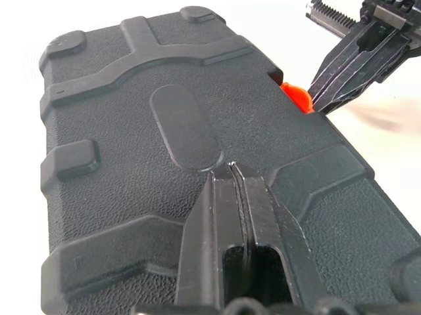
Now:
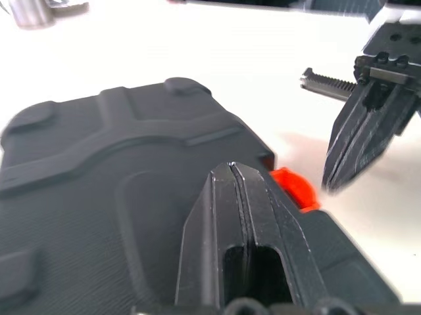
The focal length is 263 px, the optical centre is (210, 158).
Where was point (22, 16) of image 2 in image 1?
out of view
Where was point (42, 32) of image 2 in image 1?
out of view
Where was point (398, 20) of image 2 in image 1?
out of view
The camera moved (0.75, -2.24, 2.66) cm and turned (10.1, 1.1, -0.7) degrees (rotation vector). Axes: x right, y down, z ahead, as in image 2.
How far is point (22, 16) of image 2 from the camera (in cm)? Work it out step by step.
In image 1: out of view, so can't triangulate
Depth: about 45.6 cm
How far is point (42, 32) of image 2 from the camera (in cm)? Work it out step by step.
In image 1: out of view, so can't triangulate
Depth: about 44.5 cm
